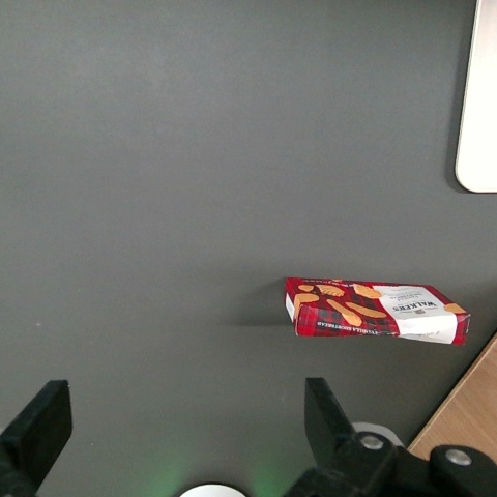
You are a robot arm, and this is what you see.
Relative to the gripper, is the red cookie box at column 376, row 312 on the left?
No
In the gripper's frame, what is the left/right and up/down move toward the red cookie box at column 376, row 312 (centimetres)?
Right: 22.0 cm; down: 7.8 cm
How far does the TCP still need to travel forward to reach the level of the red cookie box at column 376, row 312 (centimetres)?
Around 33.5 cm
